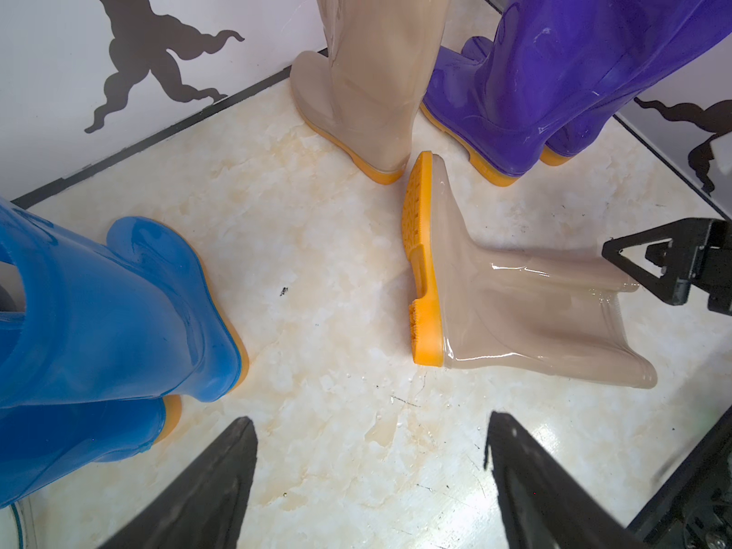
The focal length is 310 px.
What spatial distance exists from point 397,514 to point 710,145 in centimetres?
67.0

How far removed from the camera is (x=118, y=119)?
43.8 centimetres

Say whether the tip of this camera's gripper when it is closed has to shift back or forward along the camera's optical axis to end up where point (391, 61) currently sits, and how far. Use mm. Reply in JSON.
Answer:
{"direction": "forward", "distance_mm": 162}

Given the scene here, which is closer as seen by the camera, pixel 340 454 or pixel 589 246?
pixel 340 454

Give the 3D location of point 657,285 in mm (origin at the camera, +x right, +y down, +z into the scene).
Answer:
(253, 9, 265)

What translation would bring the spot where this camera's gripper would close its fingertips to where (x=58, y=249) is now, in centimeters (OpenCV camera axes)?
(-13.3, -5.7, 3.5)

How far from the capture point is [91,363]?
0.136m

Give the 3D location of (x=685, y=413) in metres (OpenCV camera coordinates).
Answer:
(0.373, 0.152, 0.362)

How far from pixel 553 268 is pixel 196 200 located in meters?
0.474

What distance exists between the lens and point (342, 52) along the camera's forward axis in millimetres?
305

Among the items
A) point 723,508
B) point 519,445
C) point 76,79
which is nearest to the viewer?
point 519,445

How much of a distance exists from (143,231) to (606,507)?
59.1cm

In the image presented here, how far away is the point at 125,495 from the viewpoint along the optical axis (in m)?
0.326

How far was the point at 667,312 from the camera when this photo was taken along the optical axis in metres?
0.396

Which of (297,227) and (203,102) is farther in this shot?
(203,102)

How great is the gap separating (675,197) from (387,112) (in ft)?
1.487

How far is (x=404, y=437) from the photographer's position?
0.349 metres

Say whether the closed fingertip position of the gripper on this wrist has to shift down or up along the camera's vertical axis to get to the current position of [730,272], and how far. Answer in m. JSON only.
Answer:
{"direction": "up", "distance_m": 0.048}

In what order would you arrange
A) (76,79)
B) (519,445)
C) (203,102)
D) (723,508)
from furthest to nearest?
(203,102) → (76,79) → (723,508) → (519,445)

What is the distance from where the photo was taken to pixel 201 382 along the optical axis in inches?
10.73

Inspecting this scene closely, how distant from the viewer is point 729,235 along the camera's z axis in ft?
0.754

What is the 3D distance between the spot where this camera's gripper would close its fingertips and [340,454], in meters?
0.282

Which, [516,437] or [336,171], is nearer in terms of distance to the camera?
[516,437]

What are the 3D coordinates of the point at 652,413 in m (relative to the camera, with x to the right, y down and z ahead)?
(0.334, 0.152, 0.362)

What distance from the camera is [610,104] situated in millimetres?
345

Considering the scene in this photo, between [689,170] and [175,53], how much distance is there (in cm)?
82.2

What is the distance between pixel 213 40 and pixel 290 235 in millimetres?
297
